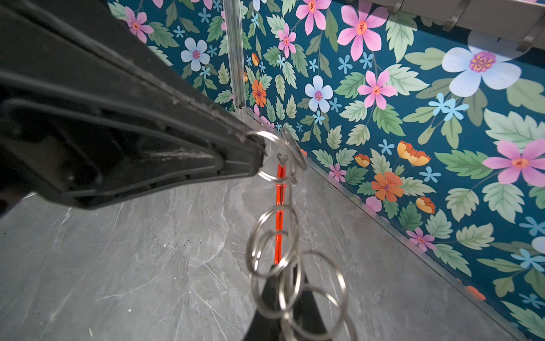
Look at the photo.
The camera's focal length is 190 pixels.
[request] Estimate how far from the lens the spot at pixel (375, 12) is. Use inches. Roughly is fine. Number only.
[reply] 13
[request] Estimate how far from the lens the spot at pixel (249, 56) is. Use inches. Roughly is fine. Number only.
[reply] 25
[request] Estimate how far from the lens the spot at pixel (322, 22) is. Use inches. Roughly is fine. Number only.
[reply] 16
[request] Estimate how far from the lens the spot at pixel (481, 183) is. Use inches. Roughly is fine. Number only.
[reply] 13
